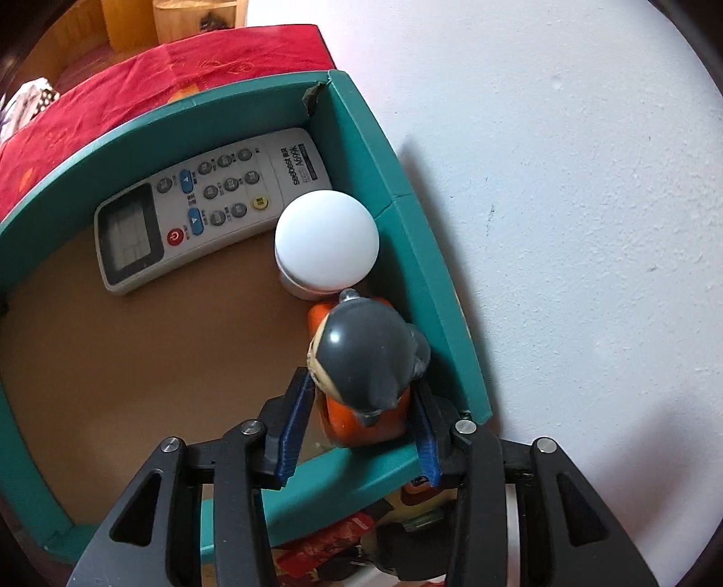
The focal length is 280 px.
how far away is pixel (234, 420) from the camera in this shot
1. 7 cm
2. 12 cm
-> 2. 12 cm
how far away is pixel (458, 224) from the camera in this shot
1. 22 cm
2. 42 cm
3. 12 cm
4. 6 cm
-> 3. 12 cm
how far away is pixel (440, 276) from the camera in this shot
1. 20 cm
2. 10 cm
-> 2. 10 cm
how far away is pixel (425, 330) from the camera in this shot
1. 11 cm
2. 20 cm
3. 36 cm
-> 1. 11 cm
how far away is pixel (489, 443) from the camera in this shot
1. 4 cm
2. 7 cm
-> 2. 7 cm
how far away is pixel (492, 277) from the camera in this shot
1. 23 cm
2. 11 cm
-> 2. 11 cm
